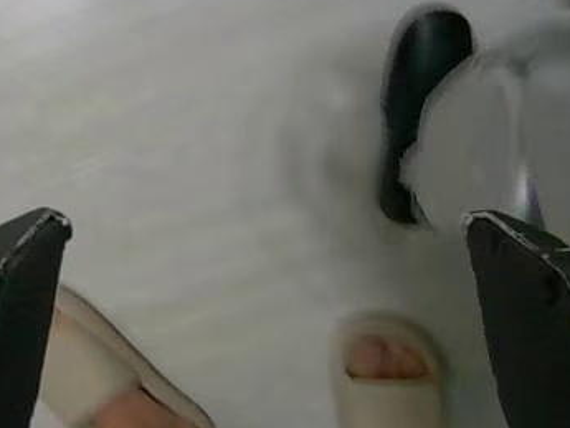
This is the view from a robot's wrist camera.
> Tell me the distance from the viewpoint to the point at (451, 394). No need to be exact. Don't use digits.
seventy-one centimetres
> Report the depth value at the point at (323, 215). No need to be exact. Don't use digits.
sixty-five centimetres
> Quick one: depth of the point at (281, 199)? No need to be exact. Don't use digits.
sixty-five centimetres
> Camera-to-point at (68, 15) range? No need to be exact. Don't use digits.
sixty-one centimetres
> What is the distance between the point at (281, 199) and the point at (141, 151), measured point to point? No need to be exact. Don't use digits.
fourteen centimetres
